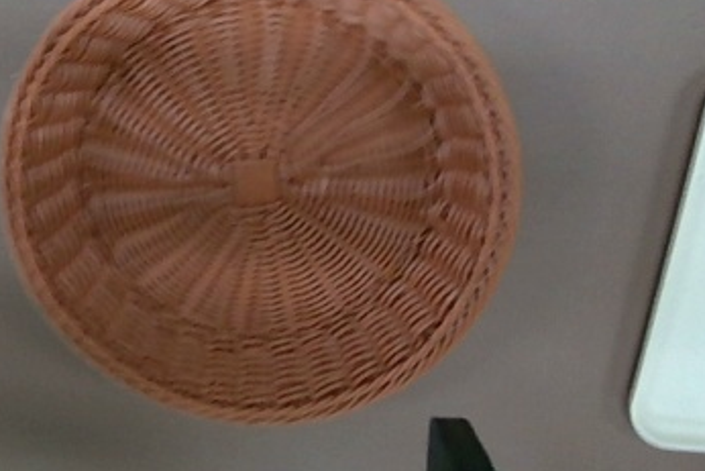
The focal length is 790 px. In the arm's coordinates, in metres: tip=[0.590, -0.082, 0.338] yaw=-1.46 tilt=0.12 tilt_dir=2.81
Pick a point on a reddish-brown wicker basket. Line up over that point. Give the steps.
Reddish-brown wicker basket: at (261, 186)
Going straight down, the gripper lands at: (264, 116)
Offset right in the image ~ -0.001 m
Offset up in the image ~ -0.043 m
Image right, in the arm's axes = (cos(yaw), sin(yaw)) = (cos(-1.46), sin(-1.46)) = (0.111, -0.994)
Image up, in the arm's axes = (-sin(yaw), cos(yaw)) = (0.994, 0.111)
Move = offset right * image right + offset up * image up = -0.001 * (0.111, -0.994) + (-0.043) * (0.994, 0.111) = (-0.043, -0.004) m
Target = tip + move = (0.590, -0.082) + (-0.043, -0.004) = (0.547, -0.086) m
Distance to move = sqrt((-0.043)**2 + (-0.004)**2) = 0.043 m
Already lined up (within 0.02 m)? 0.043 >= 0.02, so no
